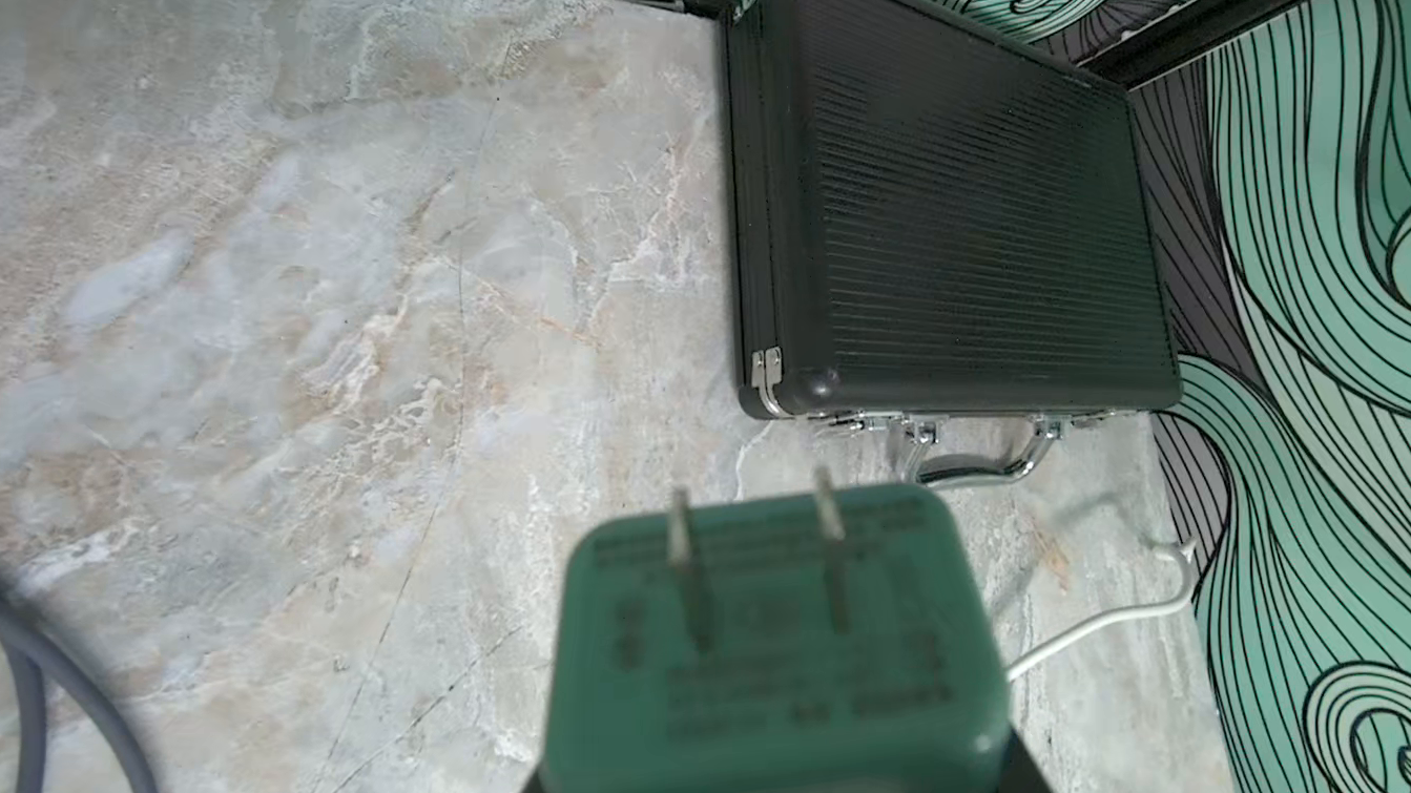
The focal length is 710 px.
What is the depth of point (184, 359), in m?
0.225
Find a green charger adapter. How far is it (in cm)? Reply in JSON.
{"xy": [782, 694], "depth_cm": 6.3}
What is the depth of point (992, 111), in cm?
38.7
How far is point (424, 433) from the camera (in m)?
0.258
